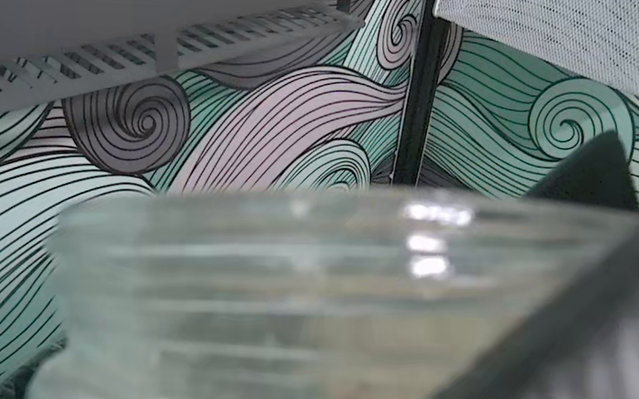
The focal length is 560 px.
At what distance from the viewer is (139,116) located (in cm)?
54.2

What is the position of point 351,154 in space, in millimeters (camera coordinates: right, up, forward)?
(46, 54, 818)

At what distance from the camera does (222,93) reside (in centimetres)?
60.5

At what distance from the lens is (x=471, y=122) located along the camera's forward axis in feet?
2.711

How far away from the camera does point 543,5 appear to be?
632 millimetres

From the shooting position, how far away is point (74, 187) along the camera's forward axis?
20.45 inches

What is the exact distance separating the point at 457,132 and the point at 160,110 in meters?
0.458

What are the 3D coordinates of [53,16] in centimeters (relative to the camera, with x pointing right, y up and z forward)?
(-13.1, 8.2, 29.6)

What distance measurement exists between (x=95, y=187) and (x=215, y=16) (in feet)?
0.788

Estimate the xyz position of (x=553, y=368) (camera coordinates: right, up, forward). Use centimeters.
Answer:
(1.4, -0.9, 3.2)

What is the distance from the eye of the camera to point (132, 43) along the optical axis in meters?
0.333

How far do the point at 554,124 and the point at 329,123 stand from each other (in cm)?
29.4

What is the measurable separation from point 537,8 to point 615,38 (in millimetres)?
88

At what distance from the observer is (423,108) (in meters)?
0.854

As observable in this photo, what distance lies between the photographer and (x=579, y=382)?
3.1 centimetres

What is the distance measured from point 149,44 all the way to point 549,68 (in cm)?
55.9

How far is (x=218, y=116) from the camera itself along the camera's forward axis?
612mm

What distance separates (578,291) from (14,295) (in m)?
0.566
